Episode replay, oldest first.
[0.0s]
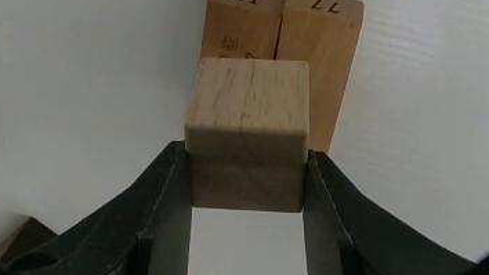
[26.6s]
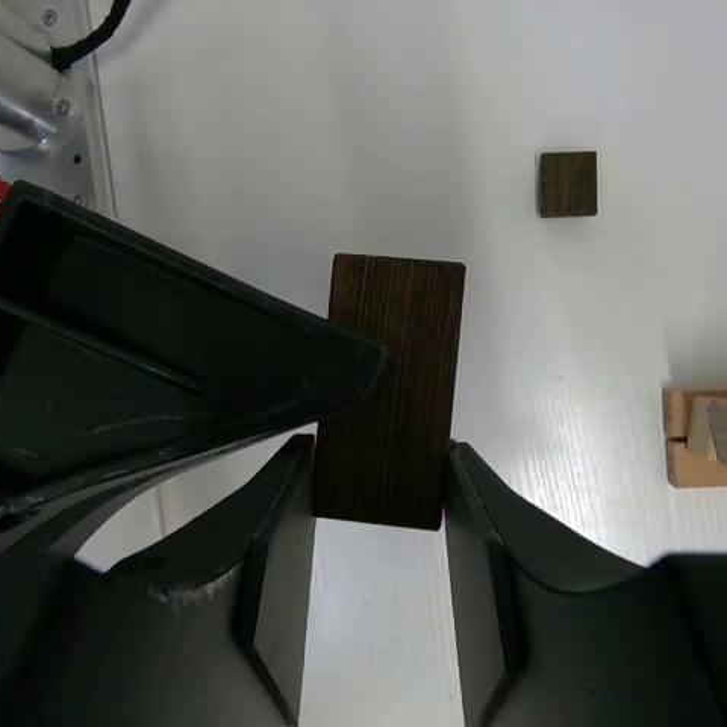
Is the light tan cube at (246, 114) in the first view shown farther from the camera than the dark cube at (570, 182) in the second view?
No.
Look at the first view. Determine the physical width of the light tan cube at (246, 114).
Approximately 2.9 centimetres.
